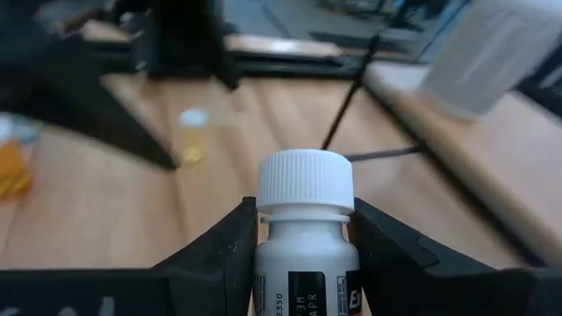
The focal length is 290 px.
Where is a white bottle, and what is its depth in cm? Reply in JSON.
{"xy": [307, 281], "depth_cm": 7.5}
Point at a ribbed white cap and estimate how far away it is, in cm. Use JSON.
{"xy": [305, 175], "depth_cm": 8.5}
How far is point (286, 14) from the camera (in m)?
3.409
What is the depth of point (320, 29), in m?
3.302
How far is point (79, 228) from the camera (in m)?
0.250
